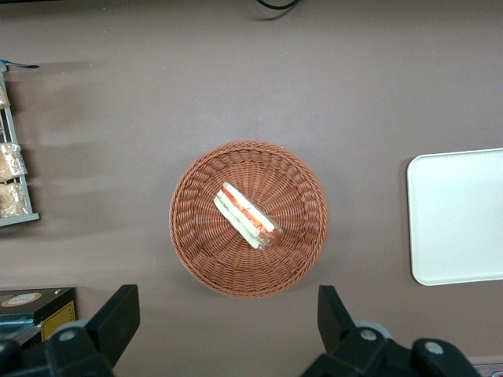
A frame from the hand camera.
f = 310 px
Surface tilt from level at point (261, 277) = 49°
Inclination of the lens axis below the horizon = 87°
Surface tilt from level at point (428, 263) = 1°
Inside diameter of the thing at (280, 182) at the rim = 27.5 centimeters
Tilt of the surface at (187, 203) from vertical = 35°
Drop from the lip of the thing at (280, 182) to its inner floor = 4.3 centimeters
